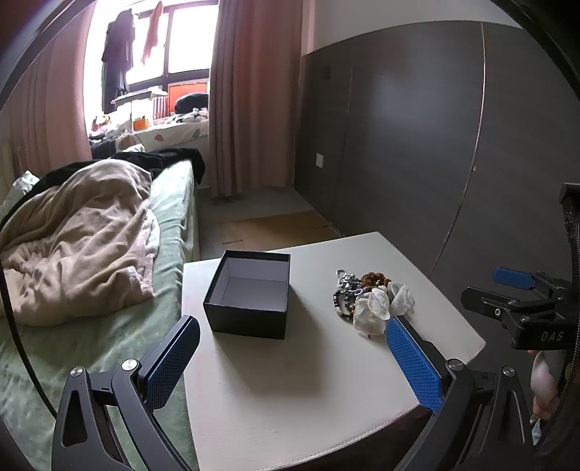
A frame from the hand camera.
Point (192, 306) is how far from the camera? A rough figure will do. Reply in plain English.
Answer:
About 0.31 m.
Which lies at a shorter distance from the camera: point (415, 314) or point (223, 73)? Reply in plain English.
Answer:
Closer: point (415, 314)
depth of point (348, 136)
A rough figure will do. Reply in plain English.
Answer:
Estimated at 1.05 m.
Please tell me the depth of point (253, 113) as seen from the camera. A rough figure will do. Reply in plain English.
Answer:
About 1.35 m from the camera.
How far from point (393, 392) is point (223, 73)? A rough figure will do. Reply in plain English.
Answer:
1.69 m or so.
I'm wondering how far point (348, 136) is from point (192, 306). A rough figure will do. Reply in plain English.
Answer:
Around 1.12 m.
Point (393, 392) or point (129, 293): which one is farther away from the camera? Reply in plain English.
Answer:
The farther one is point (129, 293).
